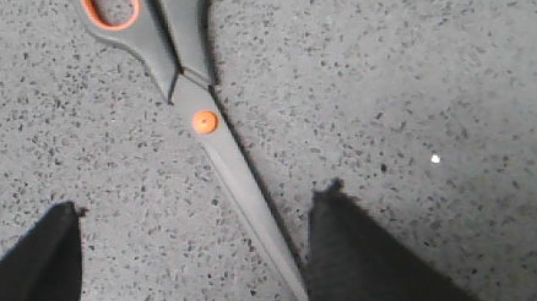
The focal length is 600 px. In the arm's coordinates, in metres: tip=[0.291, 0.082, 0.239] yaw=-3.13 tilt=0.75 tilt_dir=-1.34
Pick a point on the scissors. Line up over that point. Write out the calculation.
Scissors: at (164, 23)
Going straight down, the gripper lands at: (269, 274)
Error right in the picture ≈ -0.037 m
Error up in the picture ≈ 0.106 m
Picture right, in the arm's axes = (cos(yaw), sin(yaw)) = (cos(-3.13), sin(-3.13)) = (-1.000, -0.012)
Picture up, in the arm's axes = (-sin(yaw), cos(yaw)) = (0.012, -1.000)
Move = error right · picture right + error up · picture up = -0.037 · (-1.000, -0.012) + 0.106 · (0.012, -1.000) = (0.038, -0.106) m
Goal = tip + move = (0.291, 0.082) + (0.038, -0.106) = (0.329, -0.024) m
Length of the move = √(0.038² + (-0.106)²) = 0.113 m
Lined up already (within 0.02 m)? 0.113 ≥ 0.02, so no
